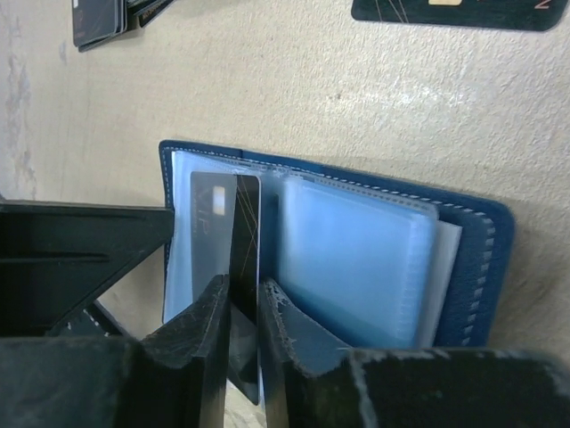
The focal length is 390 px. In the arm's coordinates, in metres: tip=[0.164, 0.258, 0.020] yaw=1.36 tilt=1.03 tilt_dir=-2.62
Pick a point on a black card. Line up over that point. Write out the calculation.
Black card: pixel (525, 18)
Going straight down, the gripper lands at: (271, 280)
Gap right in the picture ≈ 0.081 m
Gap up in the picture ≈ 0.079 m
Picture right, in the arm's axes = (cos(yaw), sin(yaw)) = (cos(1.36), sin(1.36)) = (0.209, 0.978)
Picture up, in the arm's axes = (-sin(yaw), cos(yaw)) = (-0.978, 0.209)
Move = gap right × picture right + gap up × picture up = 0.081 × (0.209, 0.978) + 0.079 × (-0.978, 0.209) = (-0.060, 0.096) m
New position = tip + move = (0.164, 0.258) + (-0.060, 0.096) = (0.104, 0.354) m
Distance to move = √((-0.060)² + 0.096²) = 0.113 m
Lined up before moving (within 0.02 m)? 0.113 ≥ 0.02, so no
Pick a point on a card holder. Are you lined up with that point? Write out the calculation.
Card holder: pixel (483, 218)
Going straight down, the gripper lands at: (271, 280)
Gap right in the picture ≈ 0.077 m
Gap up in the picture ≈ 0.033 m
Picture right, in the arm's axes = (cos(yaw), sin(yaw)) = (cos(1.36), sin(1.36)) = (0.209, 0.978)
Picture up, in the arm's axes = (-sin(yaw), cos(yaw)) = (-0.978, 0.209)
Move = gap right × picture right + gap up × picture up = 0.077 × (0.209, 0.978) + 0.033 × (-0.978, 0.209) = (-0.016, 0.082) m
New position = tip + move = (0.164, 0.258) + (-0.016, 0.082) = (0.148, 0.340) m
Distance to move = √((-0.016)² + 0.082²) = 0.084 m
Lined up (within 0.02 m)? 0.084 ≥ 0.02, so no
